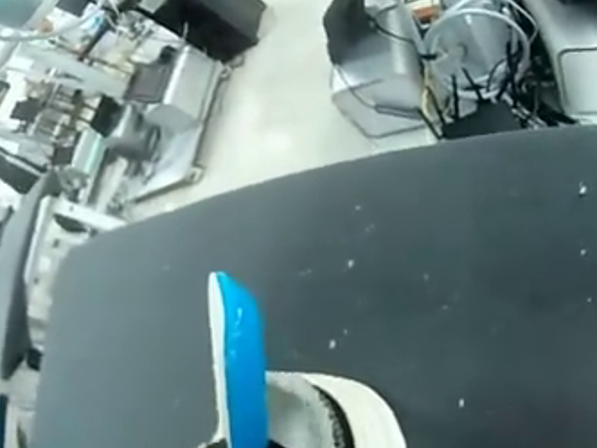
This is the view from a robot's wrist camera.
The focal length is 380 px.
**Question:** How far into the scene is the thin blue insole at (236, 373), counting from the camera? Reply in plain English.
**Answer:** Maybe 9.6 centimeters.

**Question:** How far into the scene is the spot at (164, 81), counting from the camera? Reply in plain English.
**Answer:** Maybe 172.8 centimeters.

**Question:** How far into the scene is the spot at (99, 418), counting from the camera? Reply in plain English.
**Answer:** Maybe 31.1 centimeters.

